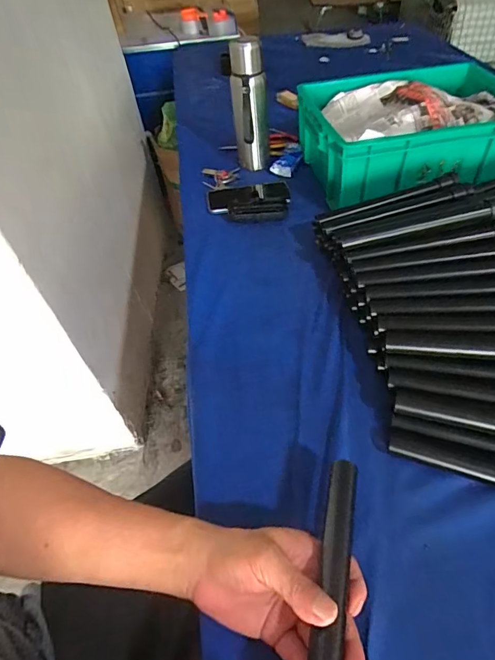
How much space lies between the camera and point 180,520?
37.5 cm

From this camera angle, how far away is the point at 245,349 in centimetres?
55.3

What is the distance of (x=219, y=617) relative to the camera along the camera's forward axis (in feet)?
1.141

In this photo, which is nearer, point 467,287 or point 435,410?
point 435,410

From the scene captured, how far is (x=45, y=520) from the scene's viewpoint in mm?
364

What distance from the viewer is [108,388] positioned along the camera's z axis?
3.324ft

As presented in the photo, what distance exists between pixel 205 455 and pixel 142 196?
4.154 ft

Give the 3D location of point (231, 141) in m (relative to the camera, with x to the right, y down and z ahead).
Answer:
(-0.038, -0.456, 0.953)

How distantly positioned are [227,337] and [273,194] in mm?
345

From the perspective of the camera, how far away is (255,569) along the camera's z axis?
321mm

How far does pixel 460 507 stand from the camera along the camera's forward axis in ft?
1.303

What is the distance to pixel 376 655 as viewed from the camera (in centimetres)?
34.0

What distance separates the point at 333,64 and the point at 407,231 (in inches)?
44.35

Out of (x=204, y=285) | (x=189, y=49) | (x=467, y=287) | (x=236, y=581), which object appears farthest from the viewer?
(x=189, y=49)

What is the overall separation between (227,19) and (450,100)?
1.244m

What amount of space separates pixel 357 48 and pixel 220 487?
1512 mm

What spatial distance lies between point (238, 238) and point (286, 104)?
604 millimetres

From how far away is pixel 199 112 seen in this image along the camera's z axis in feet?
3.745

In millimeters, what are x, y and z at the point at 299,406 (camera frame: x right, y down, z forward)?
(63, 90, 487)

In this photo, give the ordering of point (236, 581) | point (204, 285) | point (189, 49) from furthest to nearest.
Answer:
point (189, 49)
point (204, 285)
point (236, 581)

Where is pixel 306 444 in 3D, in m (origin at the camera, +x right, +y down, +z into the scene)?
(0.066, 0.126, 0.456)

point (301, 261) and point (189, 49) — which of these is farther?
point (189, 49)
